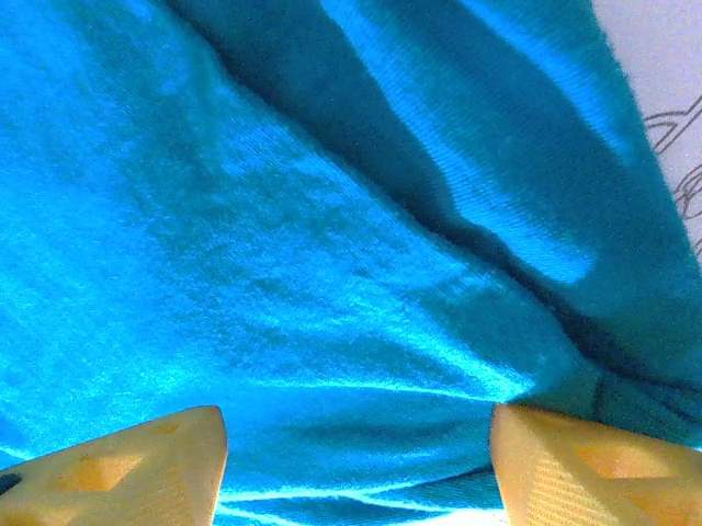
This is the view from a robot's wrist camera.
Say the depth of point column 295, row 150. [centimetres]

Its depth is about 7.2 cm.

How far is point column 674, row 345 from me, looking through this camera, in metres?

Roughly 0.074 m from the viewpoint.

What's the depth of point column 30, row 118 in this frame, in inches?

Around 3.2 in.

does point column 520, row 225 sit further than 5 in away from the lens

No.

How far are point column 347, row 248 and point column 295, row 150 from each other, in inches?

Approximately 0.8 in.

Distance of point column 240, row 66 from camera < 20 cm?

Yes.

